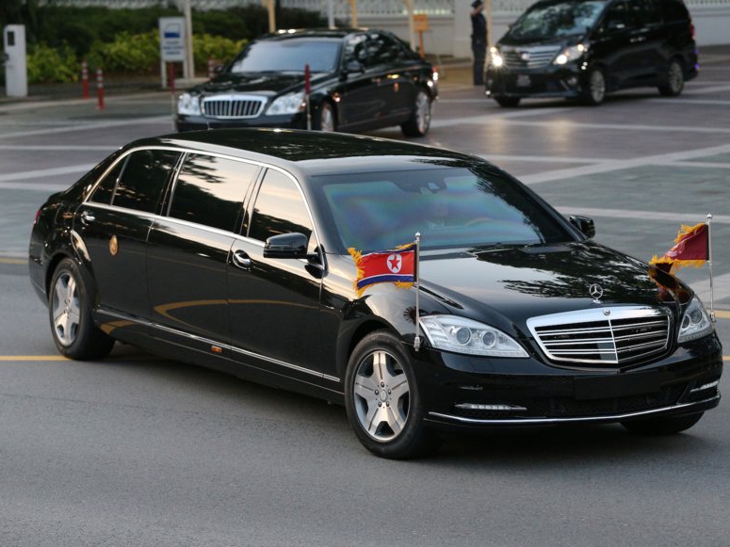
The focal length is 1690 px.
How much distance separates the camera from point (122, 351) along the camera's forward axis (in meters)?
10.8

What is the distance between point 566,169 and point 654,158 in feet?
5.68

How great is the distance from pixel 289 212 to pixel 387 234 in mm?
575

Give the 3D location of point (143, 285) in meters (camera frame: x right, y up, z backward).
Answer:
(-1.27, -0.07, -9.73)

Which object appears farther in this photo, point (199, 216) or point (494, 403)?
point (199, 216)

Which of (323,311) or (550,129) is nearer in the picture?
(323,311)

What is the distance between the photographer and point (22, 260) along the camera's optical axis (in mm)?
15014

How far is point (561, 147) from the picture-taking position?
77.1 ft

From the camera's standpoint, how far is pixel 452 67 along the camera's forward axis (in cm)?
4472

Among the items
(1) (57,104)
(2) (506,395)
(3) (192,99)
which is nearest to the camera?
(2) (506,395)

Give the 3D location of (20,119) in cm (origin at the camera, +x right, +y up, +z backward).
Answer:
(-636, 285, -3124)

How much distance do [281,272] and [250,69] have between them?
632 inches

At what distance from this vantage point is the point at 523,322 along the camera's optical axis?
7.60 metres

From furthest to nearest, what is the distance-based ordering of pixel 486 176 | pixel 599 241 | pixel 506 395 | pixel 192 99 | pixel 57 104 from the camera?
pixel 57 104, pixel 192 99, pixel 599 241, pixel 486 176, pixel 506 395

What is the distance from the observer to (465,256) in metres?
8.38

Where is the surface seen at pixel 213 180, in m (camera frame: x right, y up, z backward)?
(-0.84, 0.52, -9.42)

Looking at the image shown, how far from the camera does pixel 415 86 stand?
85.1 feet

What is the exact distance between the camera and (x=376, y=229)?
8576 mm

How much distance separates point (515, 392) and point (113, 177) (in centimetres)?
377

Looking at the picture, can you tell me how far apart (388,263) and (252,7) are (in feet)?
138

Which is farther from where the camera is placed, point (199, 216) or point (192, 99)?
point (192, 99)

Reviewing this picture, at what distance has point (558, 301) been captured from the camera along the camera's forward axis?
25.5 feet

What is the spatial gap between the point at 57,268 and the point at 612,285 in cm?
405
